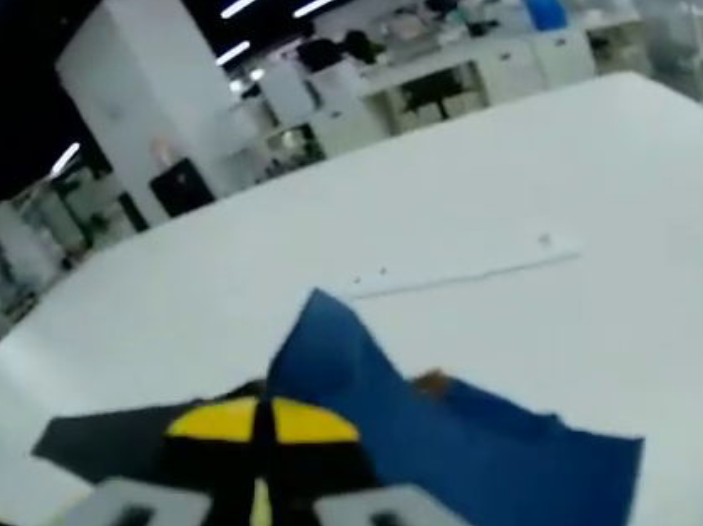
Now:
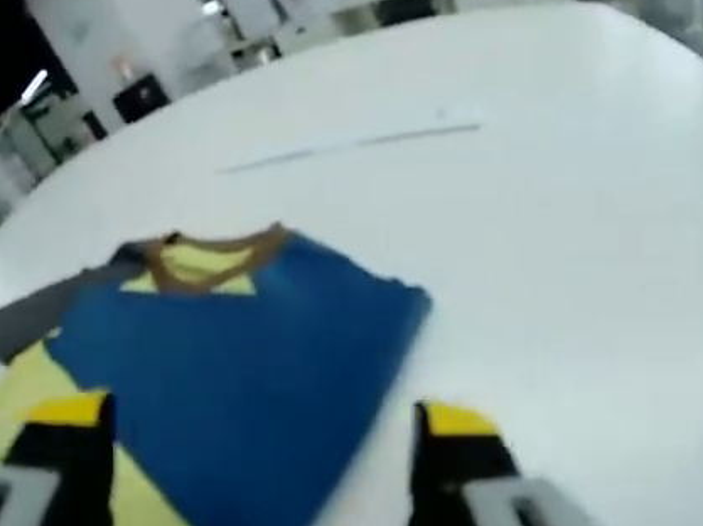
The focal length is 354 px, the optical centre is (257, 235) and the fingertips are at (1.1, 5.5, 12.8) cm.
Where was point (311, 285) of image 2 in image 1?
[500, 442]
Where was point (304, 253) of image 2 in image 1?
[478, 402]
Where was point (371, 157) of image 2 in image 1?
[476, 294]
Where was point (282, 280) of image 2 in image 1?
[464, 430]
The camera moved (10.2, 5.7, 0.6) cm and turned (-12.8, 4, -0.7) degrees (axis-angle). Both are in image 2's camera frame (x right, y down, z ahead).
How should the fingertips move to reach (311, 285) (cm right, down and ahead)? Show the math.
Match in image 1: (500, 442)
Lens distortion: too large to triangulate
Estimated depth ≈ 20.2 cm
Right of the camera = (x − centre x) × depth ÷ focal length = (311 − 257) × 20.2 ÷ 354 = 3.1 cm
Down from the camera = (y − centre y) × depth ÷ focal length = (285 − 235) × 20.2 ÷ 354 = 2.9 cm
Offset = (right, down, depth) − fingertips = (3.1, 2.9, 20.2) − (1.1, 5.5, 12.8) = (2.0, -2.6, 7.4) cm
Between the fingers? no
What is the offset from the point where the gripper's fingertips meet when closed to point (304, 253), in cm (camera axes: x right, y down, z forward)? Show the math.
Match in image 1: (478, 402)
Lens distortion: too large to triangulate
Estimated depth ≈ 22.4 cm
Right of the camera = (x − centre x) × depth ÷ focal length = (304 − 257) × 22.4 ÷ 354 = 3.0 cm
Down from the camera = (y − centre y) × depth ÷ focal length = (253 − 235) × 22.4 ÷ 354 = 1.1 cm
Offset = (right, down, depth) − fingertips = (3.0, 1.1, 22.4) − (1.1, 5.5, 12.8) = (1.9, -4.4, 9.6) cm
Between the fingers? no
